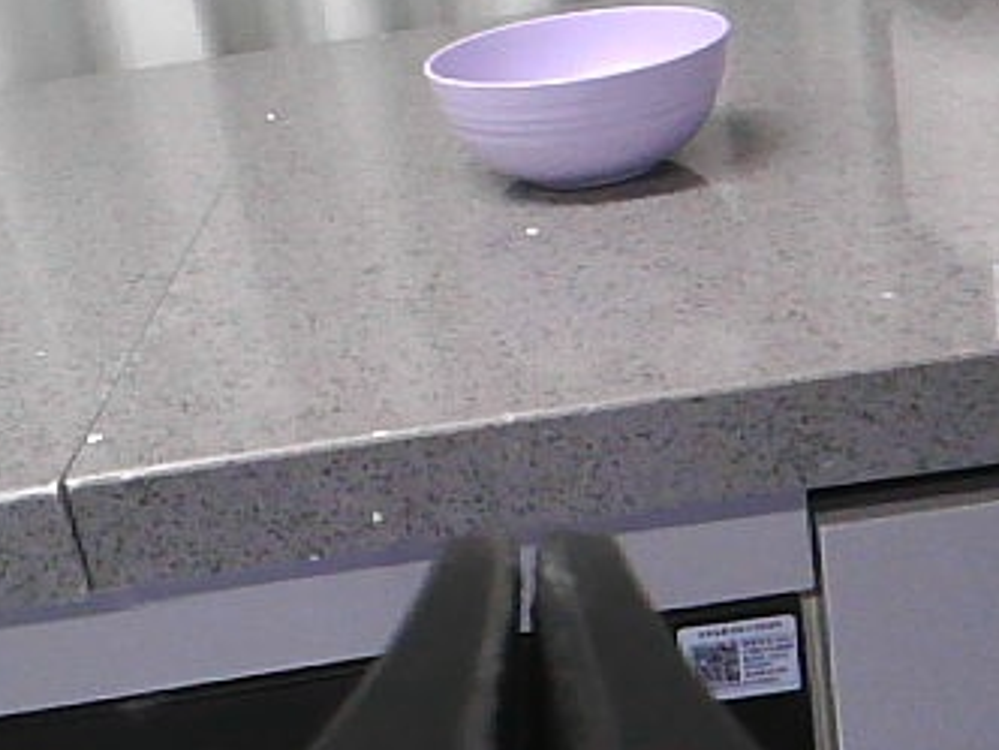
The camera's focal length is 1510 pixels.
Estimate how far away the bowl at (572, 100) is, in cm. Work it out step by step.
True span ≈ 11.6 cm
Endpoints: (448, 121), (722, 75)
Span in pixels = √((722 − 448)² + (121 − 75)²) = 278 px
Distance = focal length × true span ÷ span in pixels = 1510 × 11.6 ÷ 278 = 63.0 cm
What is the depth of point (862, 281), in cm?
51.8
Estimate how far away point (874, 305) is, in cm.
49.8
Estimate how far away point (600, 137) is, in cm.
61.6
